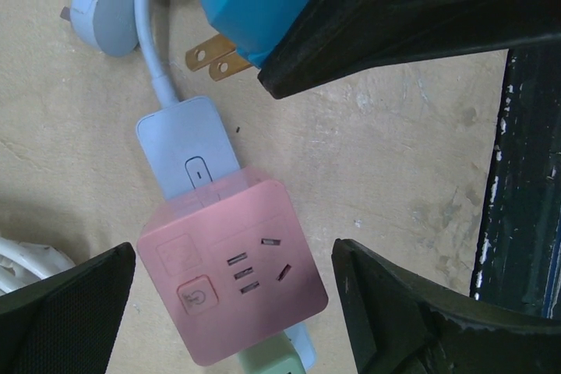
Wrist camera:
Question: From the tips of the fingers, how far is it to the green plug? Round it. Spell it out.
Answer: five centimetres

